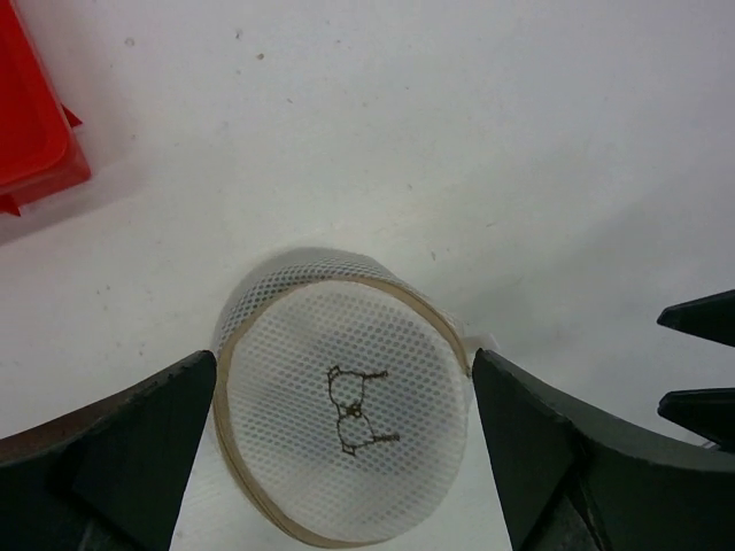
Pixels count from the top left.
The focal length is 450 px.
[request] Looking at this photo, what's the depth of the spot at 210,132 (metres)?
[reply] Approximately 0.383 metres.
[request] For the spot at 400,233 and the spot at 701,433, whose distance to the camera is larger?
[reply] The farther one is the spot at 400,233.
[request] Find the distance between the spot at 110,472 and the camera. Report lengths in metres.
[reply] Looks like 0.084 metres.
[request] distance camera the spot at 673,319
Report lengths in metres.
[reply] That's 0.258 metres.
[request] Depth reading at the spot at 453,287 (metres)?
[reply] It's roughly 0.400 metres from the lens.
